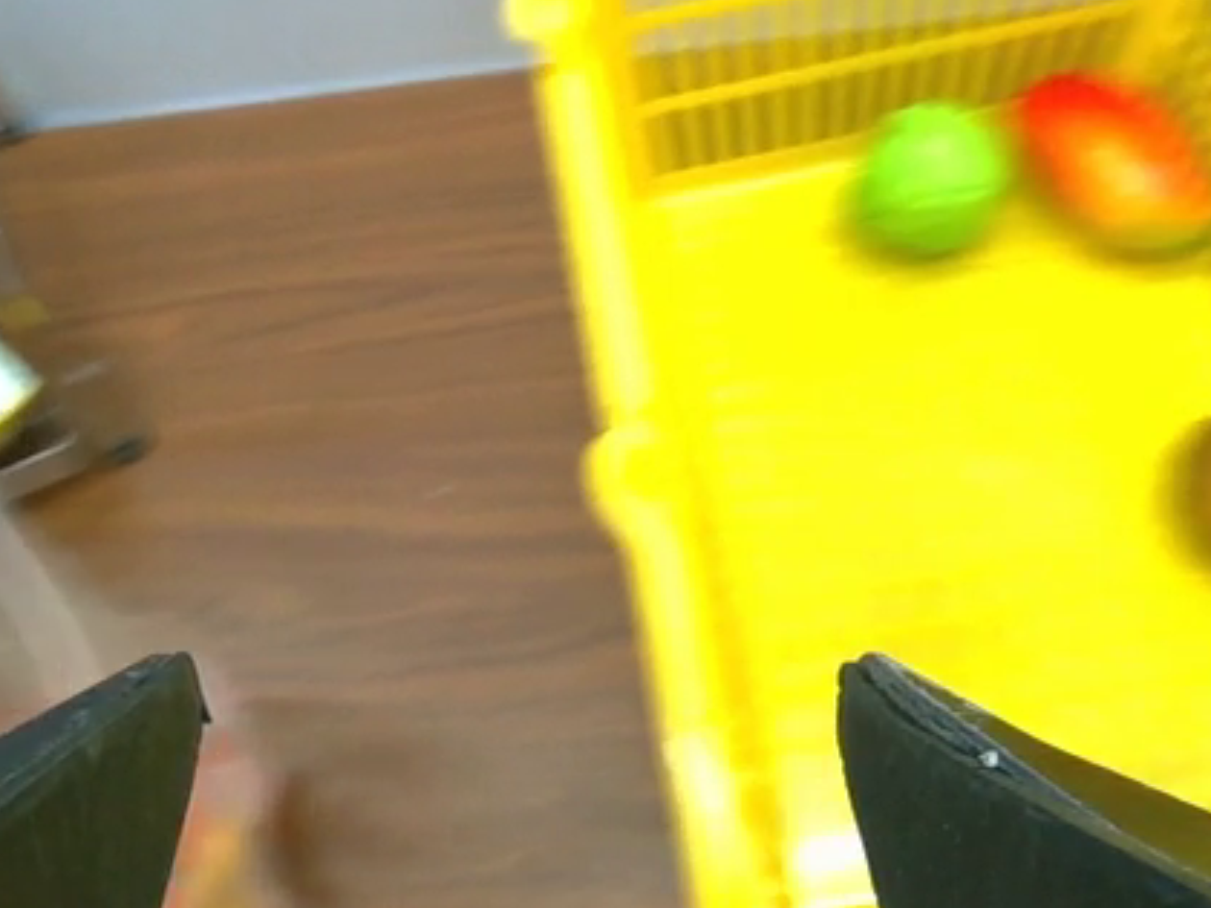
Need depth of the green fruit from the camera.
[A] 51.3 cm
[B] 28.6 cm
A
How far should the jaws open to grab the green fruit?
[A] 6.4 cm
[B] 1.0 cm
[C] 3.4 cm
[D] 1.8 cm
A
